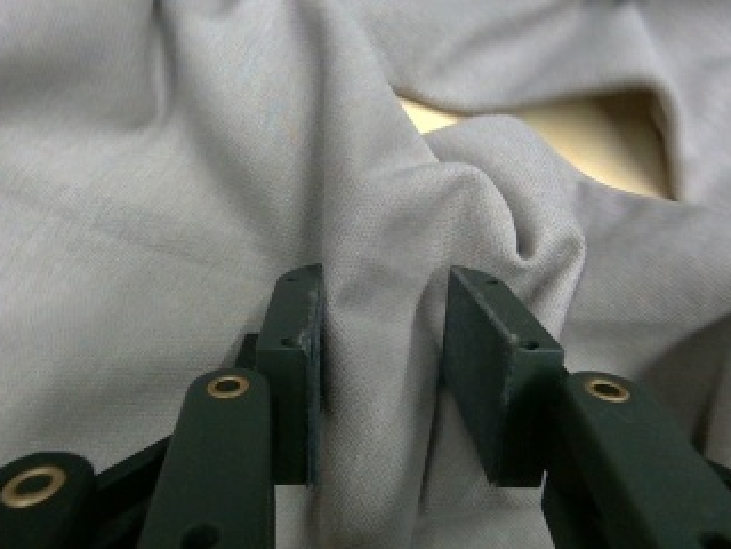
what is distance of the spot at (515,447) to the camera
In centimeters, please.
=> 7.8 centimeters.
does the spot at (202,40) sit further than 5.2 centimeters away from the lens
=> Yes.
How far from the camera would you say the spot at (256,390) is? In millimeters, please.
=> The spot at (256,390) sits about 68 millimeters away.
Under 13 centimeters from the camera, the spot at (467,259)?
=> Yes.
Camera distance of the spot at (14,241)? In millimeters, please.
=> I'd say 95 millimeters.
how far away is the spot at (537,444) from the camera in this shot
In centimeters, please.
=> Maybe 7.8 centimeters.
